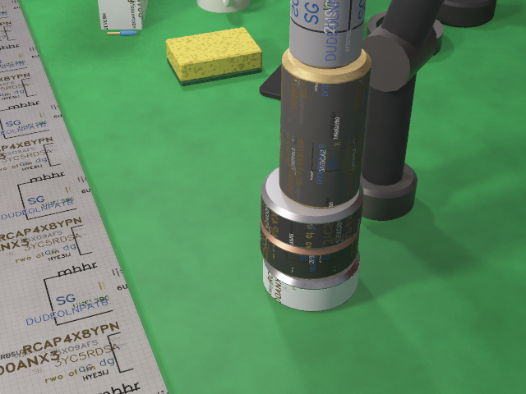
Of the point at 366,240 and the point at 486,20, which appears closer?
the point at 366,240

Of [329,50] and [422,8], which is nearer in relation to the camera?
[329,50]

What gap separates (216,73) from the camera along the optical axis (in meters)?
1.042

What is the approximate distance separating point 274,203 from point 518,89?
0.480 metres

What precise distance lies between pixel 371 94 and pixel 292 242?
17.2 centimetres

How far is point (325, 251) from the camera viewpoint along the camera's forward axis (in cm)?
70.1

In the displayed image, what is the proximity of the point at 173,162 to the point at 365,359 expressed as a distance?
1.066ft

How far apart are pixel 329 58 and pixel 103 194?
348 millimetres

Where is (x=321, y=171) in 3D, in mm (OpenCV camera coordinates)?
(45, -19, 657)

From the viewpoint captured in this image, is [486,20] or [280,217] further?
[486,20]

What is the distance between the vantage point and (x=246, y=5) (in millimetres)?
1211

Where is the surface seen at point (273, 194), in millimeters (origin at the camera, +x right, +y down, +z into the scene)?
(8, -2, 698)

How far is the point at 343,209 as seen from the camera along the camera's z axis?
0.684m

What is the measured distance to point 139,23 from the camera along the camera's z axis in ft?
3.763

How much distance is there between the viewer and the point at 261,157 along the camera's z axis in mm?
922

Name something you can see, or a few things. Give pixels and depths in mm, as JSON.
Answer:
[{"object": "can", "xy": [322, 130], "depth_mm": 634}]

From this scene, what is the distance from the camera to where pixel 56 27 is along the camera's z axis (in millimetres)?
1157

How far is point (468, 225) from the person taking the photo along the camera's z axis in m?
0.835
